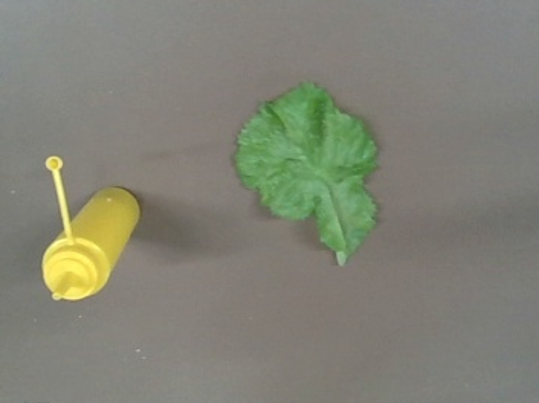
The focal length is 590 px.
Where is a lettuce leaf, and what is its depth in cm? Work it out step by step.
Pixel: (307, 154)
Edges: (256, 116), (374, 215)
Size in the image = sqrt((374 - 256)**2 + (215 - 116)**2) = 154 px
True size ~ 14.1 cm
Depth = focal length * true size / size in the image = 590 * 14.1 / 154 = 54.0 cm
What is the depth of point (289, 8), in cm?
49.9
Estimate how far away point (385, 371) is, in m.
0.610
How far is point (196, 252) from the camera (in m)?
0.569
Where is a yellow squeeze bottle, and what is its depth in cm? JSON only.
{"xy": [80, 258], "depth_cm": 41.1}
